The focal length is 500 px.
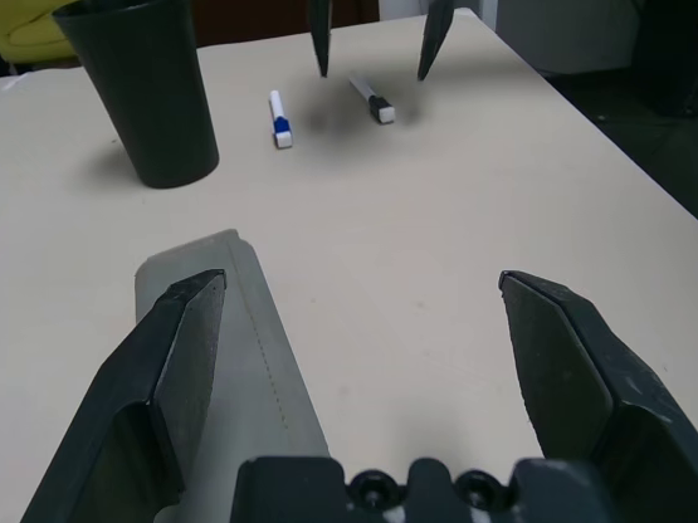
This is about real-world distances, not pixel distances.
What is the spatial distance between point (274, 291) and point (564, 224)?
0.151 m

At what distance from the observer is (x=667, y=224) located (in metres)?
0.247

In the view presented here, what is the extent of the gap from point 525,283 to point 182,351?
75mm

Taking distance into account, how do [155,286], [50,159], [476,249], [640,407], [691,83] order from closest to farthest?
[640,407] → [155,286] → [476,249] → [50,159] → [691,83]

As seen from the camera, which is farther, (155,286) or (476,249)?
(476,249)

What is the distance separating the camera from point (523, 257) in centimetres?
24.0

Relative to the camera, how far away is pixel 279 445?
0.495 feet

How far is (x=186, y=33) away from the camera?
0.293 meters

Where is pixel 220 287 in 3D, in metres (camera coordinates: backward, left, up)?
(-0.116, 0.030, -0.006)

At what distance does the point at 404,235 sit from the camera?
0.265 meters

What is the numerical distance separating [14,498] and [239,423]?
91 millimetres

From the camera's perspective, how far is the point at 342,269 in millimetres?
249

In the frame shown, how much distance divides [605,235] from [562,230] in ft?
0.063

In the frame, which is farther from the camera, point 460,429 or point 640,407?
point 460,429

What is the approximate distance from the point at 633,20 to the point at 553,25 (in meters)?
0.293

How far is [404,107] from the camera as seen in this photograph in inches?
15.64

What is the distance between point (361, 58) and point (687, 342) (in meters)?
0.417

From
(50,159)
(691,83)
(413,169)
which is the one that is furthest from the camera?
(691,83)

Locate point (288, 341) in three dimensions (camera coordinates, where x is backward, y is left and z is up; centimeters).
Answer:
(-19.4, 2.4, -3.1)

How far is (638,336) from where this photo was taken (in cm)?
19.7

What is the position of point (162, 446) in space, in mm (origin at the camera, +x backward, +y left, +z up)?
(-81, 31, -31)

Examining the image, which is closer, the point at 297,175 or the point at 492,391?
the point at 492,391

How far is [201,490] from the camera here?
5.47 inches
